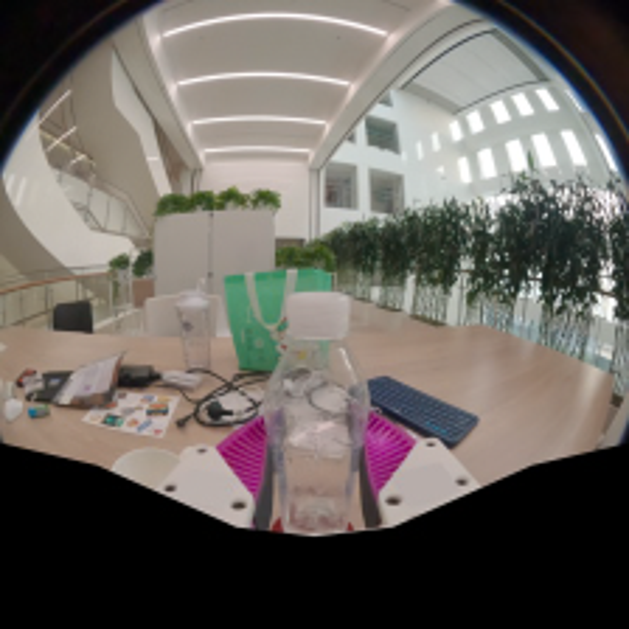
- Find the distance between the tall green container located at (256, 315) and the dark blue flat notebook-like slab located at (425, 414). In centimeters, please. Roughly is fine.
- It comes to 44cm.
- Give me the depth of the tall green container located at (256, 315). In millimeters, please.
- 593mm.
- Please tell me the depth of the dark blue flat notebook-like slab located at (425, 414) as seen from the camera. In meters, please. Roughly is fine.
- I'd say 0.40m.
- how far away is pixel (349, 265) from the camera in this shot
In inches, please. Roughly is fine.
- Pixel (349, 265) sits about 177in away.
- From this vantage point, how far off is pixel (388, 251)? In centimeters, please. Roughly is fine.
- Roughly 345cm from the viewpoint.
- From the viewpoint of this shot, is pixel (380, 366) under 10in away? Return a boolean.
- False
